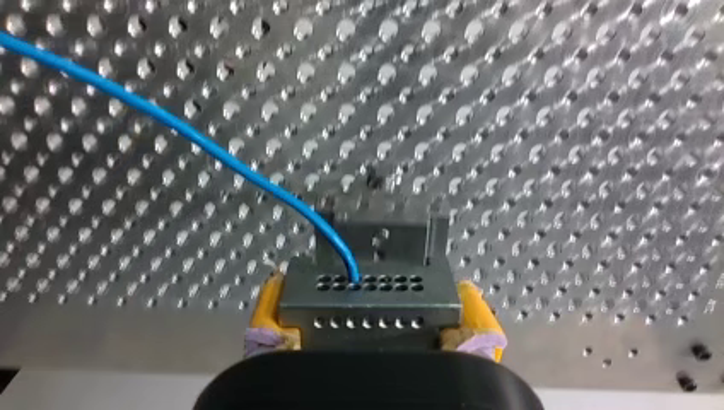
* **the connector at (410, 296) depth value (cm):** 11.9
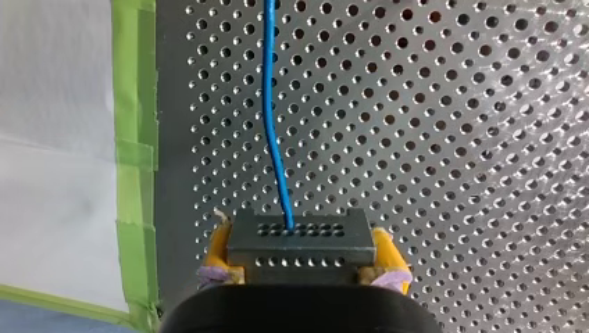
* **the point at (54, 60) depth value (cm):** 38.5
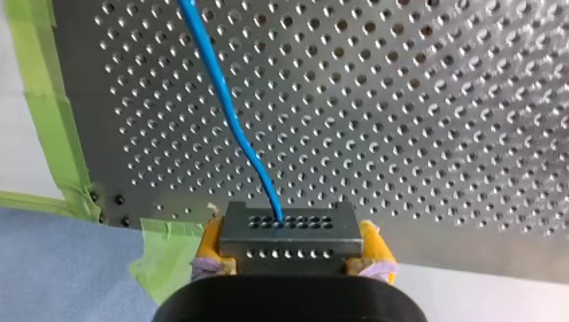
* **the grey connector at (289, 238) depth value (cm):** 12.1
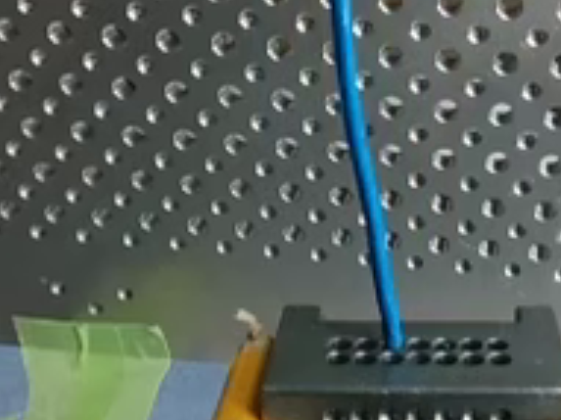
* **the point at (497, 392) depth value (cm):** 11.7
